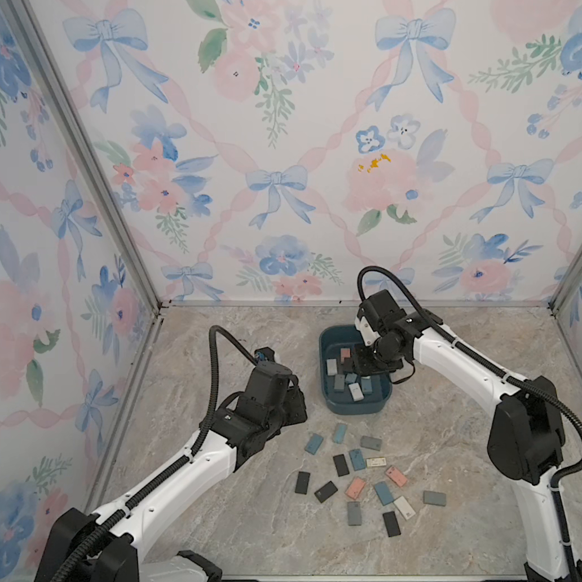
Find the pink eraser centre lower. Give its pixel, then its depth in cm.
(356, 486), 88.7 cm
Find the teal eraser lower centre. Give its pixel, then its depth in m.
(385, 496), 0.877 m
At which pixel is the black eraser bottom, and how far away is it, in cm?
(392, 525), 84.2 cm
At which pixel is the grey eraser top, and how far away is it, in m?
(369, 442), 0.955 m
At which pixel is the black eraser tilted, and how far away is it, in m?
(329, 489), 0.885 m
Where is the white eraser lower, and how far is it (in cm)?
(401, 503), 86.5 cm
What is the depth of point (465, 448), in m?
0.949
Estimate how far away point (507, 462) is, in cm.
58.5
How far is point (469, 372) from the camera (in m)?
0.613
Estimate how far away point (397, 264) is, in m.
1.161
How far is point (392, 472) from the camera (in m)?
0.903
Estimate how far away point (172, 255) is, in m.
1.126
